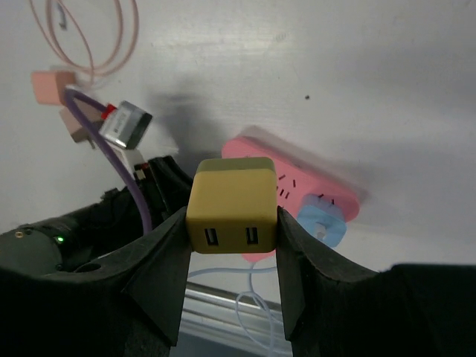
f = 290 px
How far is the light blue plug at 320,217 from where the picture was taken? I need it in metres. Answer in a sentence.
The range from the camera to the light blue plug at 320,217 is 0.250 metres.

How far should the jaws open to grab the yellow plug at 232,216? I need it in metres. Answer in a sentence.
The real-world width of the yellow plug at 232,216 is close to 0.039 metres.

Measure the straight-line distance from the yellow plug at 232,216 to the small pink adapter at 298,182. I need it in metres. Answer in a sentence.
In the real scene, the yellow plug at 232,216 and the small pink adapter at 298,182 are separated by 0.176 metres, point to point.

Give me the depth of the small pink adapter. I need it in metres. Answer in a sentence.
From where the picture was taken, the small pink adapter is about 0.291 metres away.

